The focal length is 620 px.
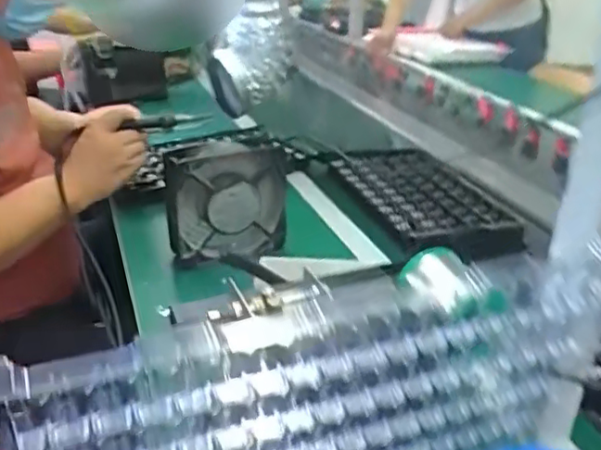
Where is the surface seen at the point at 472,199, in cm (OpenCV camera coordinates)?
(27.9, -4.1, 100.0)

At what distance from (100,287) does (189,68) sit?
39.33 inches

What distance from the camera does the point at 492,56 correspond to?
6.612 feet

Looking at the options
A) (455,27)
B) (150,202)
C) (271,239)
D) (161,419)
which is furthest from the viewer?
(455,27)

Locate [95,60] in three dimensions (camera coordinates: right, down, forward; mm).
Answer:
(-501, -404, 1538)

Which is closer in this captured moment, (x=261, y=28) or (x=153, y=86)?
(x=261, y=28)

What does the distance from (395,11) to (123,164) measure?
1523mm

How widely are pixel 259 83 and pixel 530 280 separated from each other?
0.749m

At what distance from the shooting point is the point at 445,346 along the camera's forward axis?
37.1cm

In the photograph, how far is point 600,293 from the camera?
1.345 feet

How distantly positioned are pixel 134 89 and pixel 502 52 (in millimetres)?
1198

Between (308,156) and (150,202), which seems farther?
(308,156)

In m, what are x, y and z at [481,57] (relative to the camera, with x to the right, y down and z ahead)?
(0.592, -0.547, 2.010)

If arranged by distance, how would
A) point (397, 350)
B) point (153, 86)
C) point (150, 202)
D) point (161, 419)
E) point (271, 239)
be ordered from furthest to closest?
1. point (153, 86)
2. point (150, 202)
3. point (271, 239)
4. point (397, 350)
5. point (161, 419)

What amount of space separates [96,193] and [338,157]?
16.78 inches

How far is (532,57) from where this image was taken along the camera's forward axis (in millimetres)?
2351

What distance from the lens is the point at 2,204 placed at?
809 millimetres

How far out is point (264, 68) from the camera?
111.8 centimetres

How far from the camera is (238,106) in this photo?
123.1cm

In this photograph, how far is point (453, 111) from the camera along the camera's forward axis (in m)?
1.785

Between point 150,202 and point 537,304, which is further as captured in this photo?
point 150,202

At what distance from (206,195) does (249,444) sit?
45.1 centimetres

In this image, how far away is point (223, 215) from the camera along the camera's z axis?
0.806m
